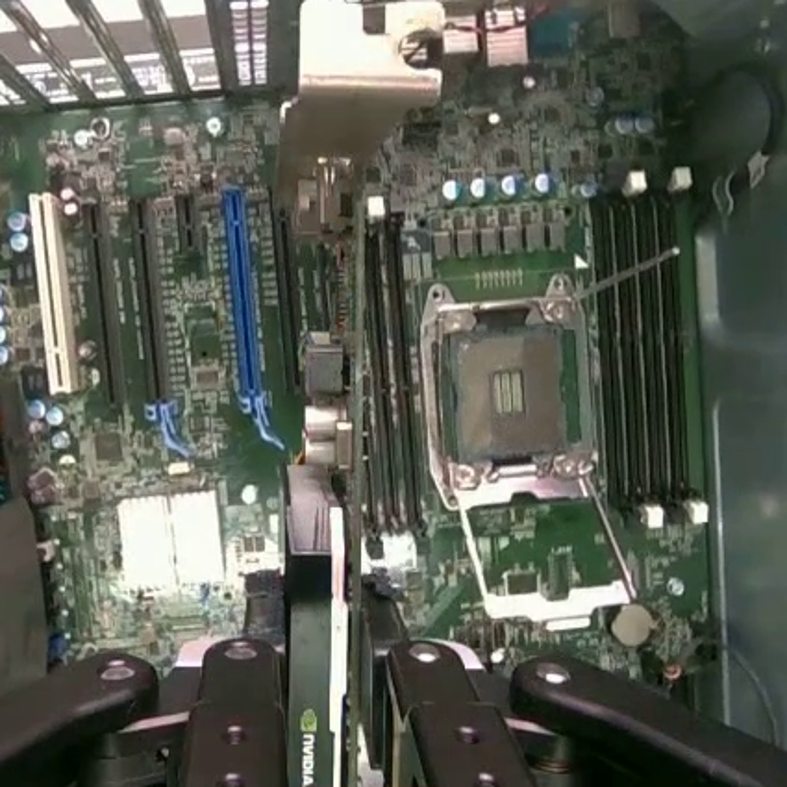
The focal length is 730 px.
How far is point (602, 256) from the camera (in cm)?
32.8
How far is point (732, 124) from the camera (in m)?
0.296
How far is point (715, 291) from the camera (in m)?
0.320
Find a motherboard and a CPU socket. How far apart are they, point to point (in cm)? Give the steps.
Motherboard: at (169, 321), depth ≈ 32.8 cm
CPU socket: at (506, 382), depth ≈ 33.2 cm
Offset in the image plane ≈ 15.5 cm
Depth offset = 33.2 - 32.8 = 0.4 cm
Total distance = √(offset in the image plane² + depth offset²) = √(15.5² + 0.4²) = 15.5 cm
